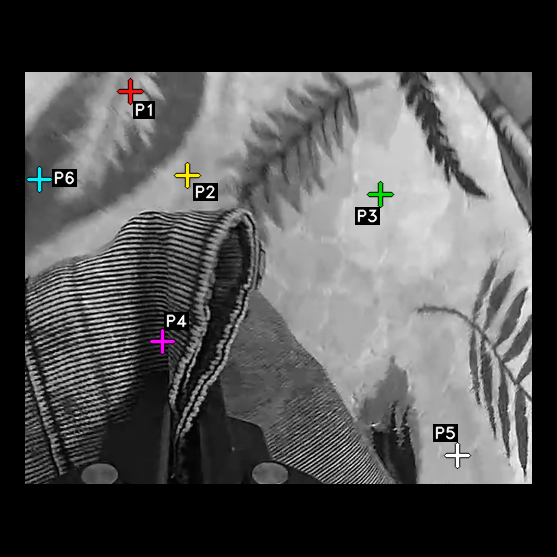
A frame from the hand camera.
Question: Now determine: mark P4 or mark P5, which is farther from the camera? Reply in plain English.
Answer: Checking mark P4 against mark P5, the farther from the camera turns out to be mark P5.

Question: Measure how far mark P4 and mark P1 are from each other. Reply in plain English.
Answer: Straight-line distance, mark P4 to mark P1: 20.4 cm.

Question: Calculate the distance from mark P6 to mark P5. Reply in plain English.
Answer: The distance separating mark P6 and mark P5 is roughly 26.8 cm.

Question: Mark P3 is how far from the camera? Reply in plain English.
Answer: In camera coordinates, mark P3 has a depth of 28.8 cm.

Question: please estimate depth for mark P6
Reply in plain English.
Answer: By my estimate, mark P6 is 20.7 cm from the camera.

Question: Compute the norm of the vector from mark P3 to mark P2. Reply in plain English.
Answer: The distance from mark P3 to mark P2 is 12.4 cm.

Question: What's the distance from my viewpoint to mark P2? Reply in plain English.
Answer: Measured from the camera, mark P2 is 24.3 cm away.

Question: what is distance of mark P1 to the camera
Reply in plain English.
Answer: The range from the camera to mark P1 is 25.3 cm.

